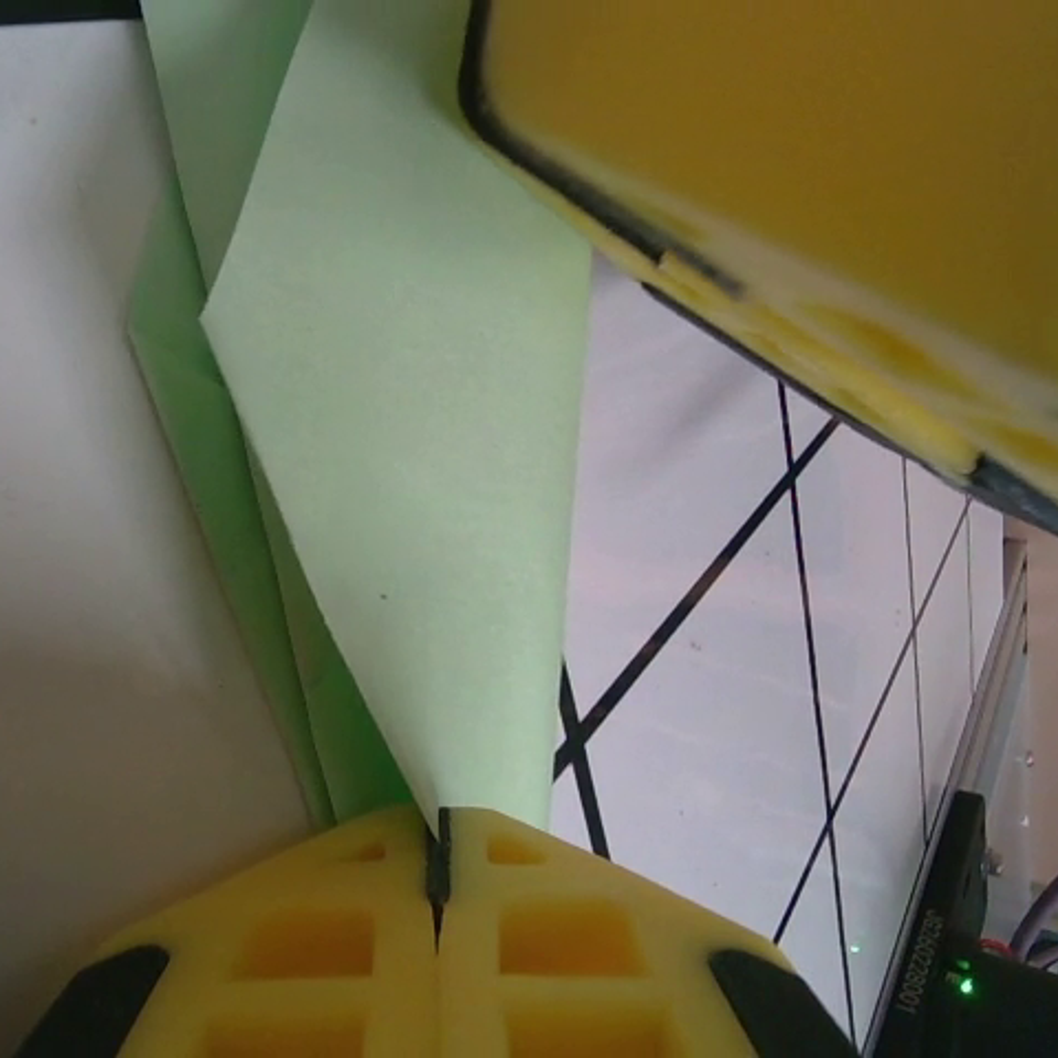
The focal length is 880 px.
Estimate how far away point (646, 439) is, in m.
0.142
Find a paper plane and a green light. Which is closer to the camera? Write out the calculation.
Paper plane: at (408, 441), depth ≈ 7.6 cm
Green light: at (966, 988), depth ≈ 30.6 cm
Depths: 7.6 < 30.6
Closer to the camera: paper plane
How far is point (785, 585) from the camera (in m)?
0.197
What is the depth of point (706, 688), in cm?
16.5
